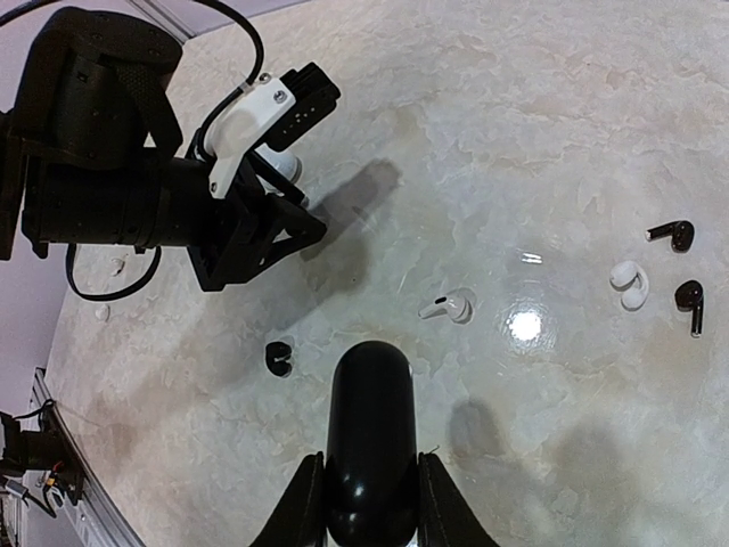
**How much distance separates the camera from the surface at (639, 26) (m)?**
0.225 m

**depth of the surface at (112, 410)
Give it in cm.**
38.8 cm

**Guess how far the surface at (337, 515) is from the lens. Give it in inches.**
3.0 in

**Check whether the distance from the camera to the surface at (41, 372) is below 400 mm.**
no

